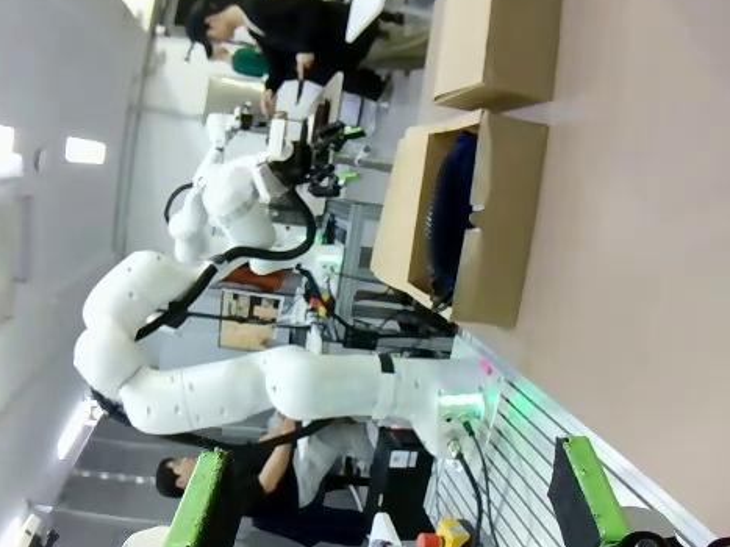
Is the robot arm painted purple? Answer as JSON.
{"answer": "no"}
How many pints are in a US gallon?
There are 8 pints in a US gallon.
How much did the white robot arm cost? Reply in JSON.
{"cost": null, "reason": "can't tell from the photo"}
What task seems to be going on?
A robot seems to be packing a dark item into a cardboard box or unpacking it.
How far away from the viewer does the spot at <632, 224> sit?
About 467 mm
